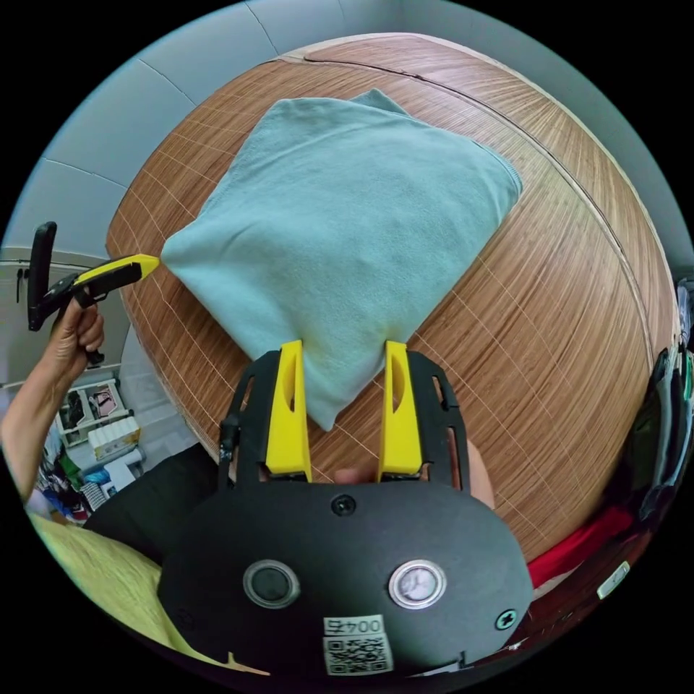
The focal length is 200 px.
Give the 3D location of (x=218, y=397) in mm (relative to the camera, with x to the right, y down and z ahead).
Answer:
(-181, 61, 239)

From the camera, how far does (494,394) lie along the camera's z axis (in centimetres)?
20.1

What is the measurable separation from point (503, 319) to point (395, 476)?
0.222 meters

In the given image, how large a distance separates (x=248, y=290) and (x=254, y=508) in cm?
17.2

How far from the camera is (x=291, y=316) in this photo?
0.534 ft

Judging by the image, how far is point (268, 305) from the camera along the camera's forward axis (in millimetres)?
165

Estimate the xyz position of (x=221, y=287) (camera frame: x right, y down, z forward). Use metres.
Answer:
(-0.125, -0.063, 0.167)

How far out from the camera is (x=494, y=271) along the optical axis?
0.186 metres

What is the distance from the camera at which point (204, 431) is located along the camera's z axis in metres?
0.248

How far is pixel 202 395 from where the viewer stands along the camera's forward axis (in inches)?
9.58

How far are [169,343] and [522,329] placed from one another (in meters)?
0.501

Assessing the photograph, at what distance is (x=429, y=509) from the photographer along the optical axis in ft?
0.143

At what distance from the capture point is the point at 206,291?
0.549ft

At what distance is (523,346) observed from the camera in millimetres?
190

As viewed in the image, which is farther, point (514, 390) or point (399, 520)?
point (514, 390)

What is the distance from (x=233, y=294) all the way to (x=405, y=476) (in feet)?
0.632

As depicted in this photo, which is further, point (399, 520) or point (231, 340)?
point (231, 340)

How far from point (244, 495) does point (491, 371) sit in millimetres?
249

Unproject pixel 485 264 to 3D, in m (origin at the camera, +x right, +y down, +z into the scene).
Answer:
(0.155, -0.101, 0.187)

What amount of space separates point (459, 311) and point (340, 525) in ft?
0.711

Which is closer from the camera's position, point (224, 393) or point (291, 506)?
point (291, 506)
